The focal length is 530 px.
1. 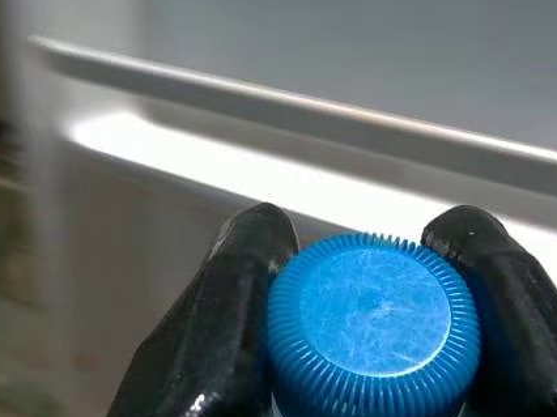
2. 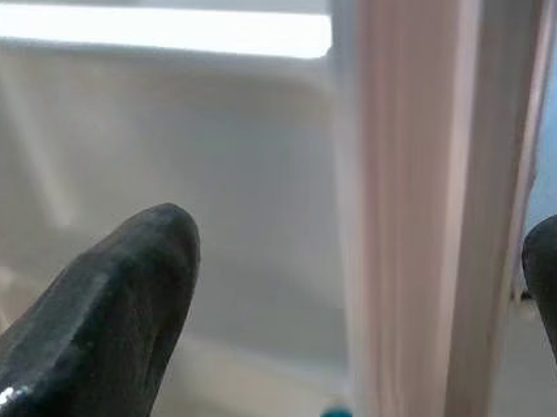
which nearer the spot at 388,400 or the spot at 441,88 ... the spot at 441,88
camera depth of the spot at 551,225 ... 3.7 in
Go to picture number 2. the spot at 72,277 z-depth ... 2.8 in
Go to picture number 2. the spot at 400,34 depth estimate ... 6.3 in
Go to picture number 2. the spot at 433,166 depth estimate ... 8.4 in
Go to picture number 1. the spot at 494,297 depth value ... 2.7 in
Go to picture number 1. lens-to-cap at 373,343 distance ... 2.6 in
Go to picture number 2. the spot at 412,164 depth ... 8.0 in
